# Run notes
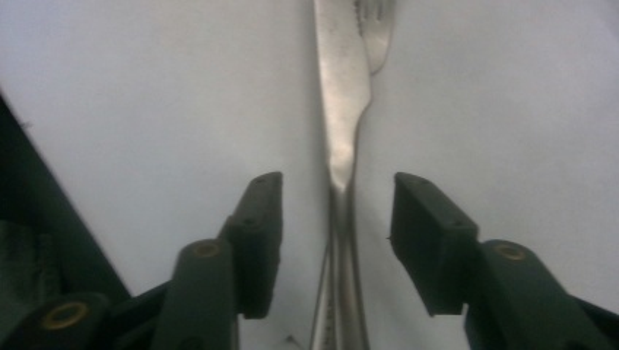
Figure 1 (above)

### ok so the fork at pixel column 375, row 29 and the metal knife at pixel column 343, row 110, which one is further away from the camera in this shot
The fork

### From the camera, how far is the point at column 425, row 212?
8 cm

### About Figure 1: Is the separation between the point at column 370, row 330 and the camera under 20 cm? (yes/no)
Yes

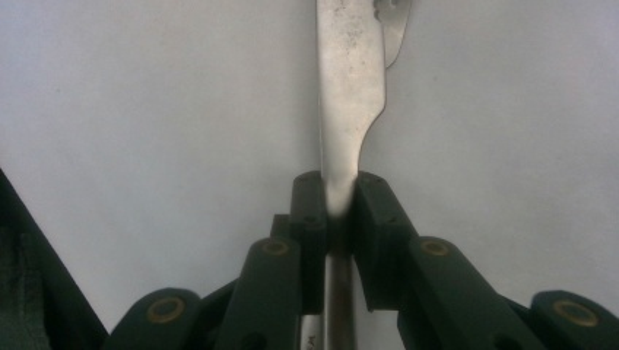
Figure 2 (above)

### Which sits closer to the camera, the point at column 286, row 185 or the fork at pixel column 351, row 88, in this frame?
The fork at pixel column 351, row 88

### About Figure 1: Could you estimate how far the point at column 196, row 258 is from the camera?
7 cm

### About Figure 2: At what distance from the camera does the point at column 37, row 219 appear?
12 cm

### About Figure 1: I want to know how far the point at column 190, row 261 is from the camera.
7 cm

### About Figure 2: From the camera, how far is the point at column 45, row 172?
12 cm

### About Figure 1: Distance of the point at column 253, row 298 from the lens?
7 cm

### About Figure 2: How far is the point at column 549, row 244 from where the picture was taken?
11 cm

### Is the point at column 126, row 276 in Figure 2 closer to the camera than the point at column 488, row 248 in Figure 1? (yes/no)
No

